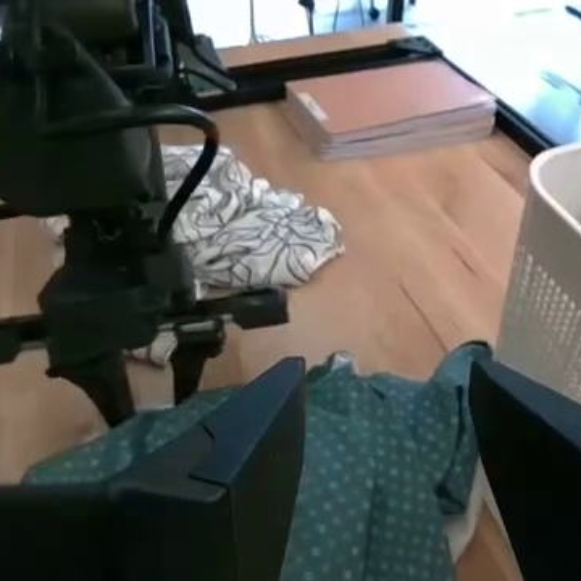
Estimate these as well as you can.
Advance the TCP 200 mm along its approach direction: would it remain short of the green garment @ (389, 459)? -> no
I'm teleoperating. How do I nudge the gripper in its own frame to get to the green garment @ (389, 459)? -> right by 12 mm, then down by 119 mm, then forward by 125 mm
